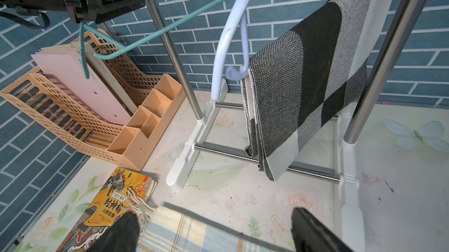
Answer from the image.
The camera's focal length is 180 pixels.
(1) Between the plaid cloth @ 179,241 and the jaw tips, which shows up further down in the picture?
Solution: the plaid cloth @ 179,241
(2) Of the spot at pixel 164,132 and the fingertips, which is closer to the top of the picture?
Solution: the spot at pixel 164,132
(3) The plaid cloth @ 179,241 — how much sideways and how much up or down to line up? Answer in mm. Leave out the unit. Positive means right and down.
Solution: -68, 300
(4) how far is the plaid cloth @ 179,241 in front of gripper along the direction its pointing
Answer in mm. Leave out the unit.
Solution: 160
